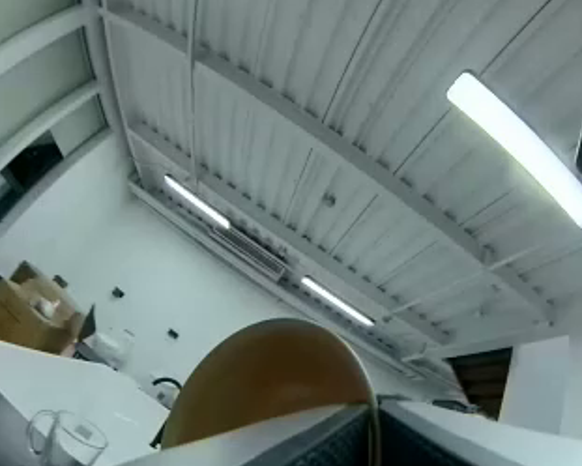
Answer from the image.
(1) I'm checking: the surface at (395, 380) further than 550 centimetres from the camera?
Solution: No
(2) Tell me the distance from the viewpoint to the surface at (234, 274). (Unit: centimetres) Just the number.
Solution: 499.4
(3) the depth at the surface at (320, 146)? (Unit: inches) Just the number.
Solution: 90.6
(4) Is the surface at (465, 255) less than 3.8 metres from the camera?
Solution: Yes
